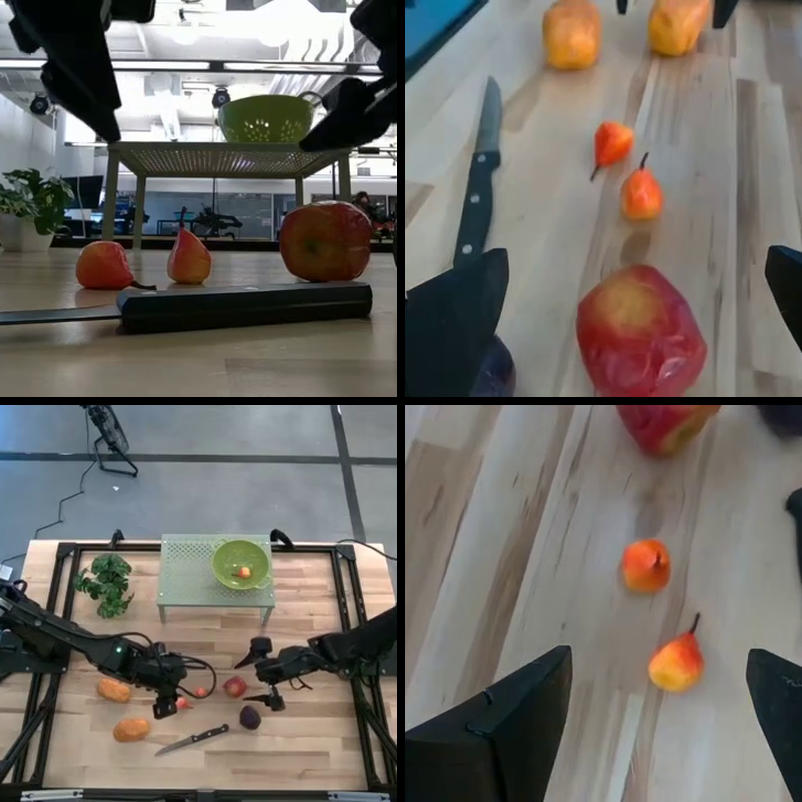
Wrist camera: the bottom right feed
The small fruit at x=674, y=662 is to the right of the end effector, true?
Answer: yes
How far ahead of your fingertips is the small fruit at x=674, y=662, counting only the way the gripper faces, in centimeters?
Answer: about 7.5 cm
